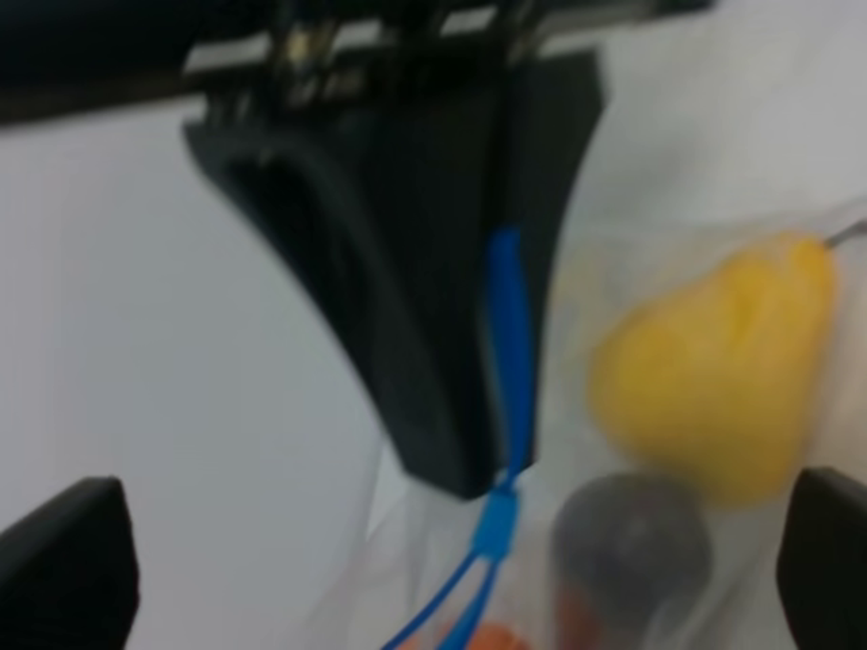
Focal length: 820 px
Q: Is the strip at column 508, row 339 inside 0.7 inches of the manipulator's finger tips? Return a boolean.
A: False
